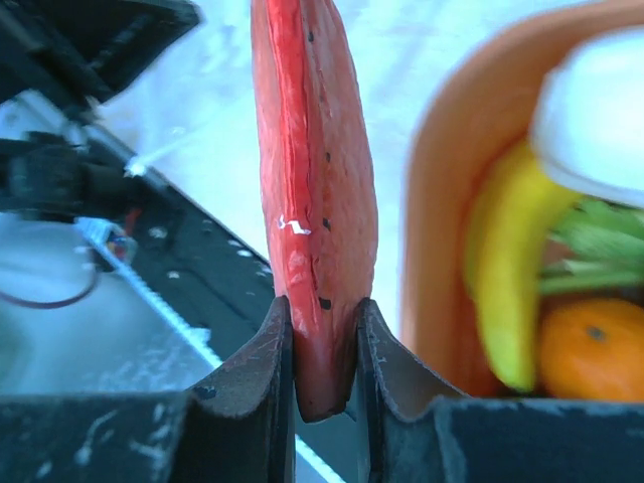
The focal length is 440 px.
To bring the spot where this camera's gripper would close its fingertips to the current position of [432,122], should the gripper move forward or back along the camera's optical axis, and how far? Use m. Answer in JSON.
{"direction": "forward", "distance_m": 0.045}

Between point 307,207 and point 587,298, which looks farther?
point 587,298

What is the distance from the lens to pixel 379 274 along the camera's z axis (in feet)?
1.27

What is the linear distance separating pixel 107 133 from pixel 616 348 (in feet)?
1.97

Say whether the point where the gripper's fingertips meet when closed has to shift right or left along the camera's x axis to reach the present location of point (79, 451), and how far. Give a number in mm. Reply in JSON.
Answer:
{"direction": "left", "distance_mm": 21}

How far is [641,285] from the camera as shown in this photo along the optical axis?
0.25 metres

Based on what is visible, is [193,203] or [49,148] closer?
[49,148]

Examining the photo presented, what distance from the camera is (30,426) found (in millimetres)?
34

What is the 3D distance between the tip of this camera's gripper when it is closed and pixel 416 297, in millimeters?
72

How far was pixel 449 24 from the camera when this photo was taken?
0.36 metres

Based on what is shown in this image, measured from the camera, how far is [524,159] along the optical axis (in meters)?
0.25

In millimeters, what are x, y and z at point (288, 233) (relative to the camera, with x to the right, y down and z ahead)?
(-8, -2, 110)

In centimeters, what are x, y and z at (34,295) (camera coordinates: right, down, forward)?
(-41.6, 7.8, 64.6)

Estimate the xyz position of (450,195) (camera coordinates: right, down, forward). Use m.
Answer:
(0.071, -0.025, 0.238)

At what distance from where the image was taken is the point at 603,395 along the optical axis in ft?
0.72

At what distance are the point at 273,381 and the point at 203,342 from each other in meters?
0.42

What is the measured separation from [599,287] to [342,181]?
221 millimetres

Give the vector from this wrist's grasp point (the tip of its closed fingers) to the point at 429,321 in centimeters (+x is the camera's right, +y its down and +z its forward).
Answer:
(5.2, 2.0, 7.3)

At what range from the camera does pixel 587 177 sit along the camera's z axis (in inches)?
6.72

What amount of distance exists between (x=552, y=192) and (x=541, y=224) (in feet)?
0.06

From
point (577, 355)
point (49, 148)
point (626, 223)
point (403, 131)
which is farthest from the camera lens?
point (49, 148)

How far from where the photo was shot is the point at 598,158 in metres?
0.17

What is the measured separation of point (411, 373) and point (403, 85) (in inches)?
13.48

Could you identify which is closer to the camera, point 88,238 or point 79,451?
point 79,451

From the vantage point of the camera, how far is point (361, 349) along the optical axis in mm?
96

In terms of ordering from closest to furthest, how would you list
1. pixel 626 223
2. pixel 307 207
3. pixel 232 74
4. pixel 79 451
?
pixel 79 451
pixel 307 207
pixel 626 223
pixel 232 74

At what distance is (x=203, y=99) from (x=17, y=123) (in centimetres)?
36.8
